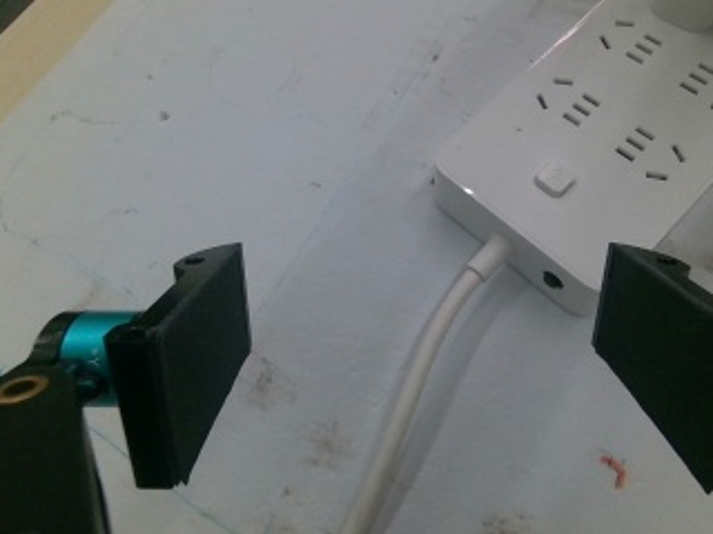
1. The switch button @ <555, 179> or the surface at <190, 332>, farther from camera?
Of the switch button @ <555, 179> and the surface at <190, 332>, the one farther from the camera is the switch button @ <555, 179>.
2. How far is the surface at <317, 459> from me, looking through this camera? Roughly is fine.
The camera is separated from the surface at <317, 459> by 7 inches.
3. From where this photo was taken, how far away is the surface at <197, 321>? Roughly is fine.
Along the camera's viewing axis, the surface at <197, 321> is 3 inches out.
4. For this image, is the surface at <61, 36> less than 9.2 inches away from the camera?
no
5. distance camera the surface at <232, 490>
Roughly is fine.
The estimated depth of the surface at <232, 490> from the camera is 7 inches.
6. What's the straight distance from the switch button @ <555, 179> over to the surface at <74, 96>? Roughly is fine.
Measured point to point, the switch button @ <555, 179> and the surface at <74, 96> are 11 inches apart.
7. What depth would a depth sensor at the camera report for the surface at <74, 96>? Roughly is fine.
The surface at <74, 96> sits 11 inches from the camera.
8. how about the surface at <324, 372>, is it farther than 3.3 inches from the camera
yes
